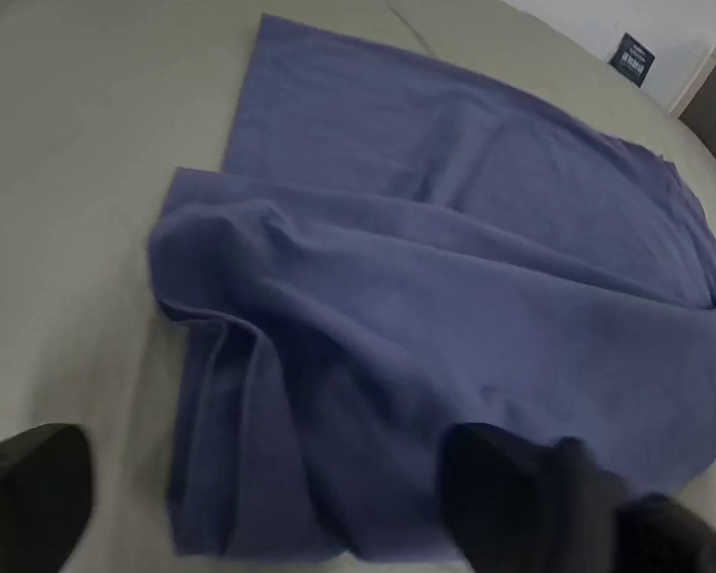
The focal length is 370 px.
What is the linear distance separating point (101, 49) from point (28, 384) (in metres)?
0.237

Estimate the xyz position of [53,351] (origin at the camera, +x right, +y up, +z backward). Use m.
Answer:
(-0.109, -0.027, -0.103)

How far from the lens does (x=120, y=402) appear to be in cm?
10.6

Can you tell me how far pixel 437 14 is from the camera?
1.322ft

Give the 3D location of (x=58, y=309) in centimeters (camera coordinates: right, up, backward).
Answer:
(-11.3, -1.2, -11.0)

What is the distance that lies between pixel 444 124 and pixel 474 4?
51.2cm

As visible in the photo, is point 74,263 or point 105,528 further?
point 74,263

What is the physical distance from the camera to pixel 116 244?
0.130m

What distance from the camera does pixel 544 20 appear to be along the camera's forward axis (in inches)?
31.64

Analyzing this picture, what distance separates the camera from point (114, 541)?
0.085 m

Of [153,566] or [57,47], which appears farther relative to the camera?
[57,47]

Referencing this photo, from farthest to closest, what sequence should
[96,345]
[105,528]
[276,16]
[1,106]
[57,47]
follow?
[276,16] → [57,47] → [1,106] → [96,345] → [105,528]

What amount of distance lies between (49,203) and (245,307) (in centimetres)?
10.8

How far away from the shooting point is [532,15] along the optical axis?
762 millimetres

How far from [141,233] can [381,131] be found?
0.154 meters

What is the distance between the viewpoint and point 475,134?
25.4cm

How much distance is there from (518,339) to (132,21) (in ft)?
1.178

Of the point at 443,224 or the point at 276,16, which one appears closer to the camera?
the point at 443,224

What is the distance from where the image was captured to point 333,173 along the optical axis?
18.5cm

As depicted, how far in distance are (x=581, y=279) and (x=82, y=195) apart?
0.287 metres

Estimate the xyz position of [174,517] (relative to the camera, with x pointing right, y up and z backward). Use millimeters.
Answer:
(-55, -79, -97)

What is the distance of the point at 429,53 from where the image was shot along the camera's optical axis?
1.018 feet

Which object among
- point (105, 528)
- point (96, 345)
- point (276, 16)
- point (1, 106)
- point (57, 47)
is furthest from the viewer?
point (276, 16)
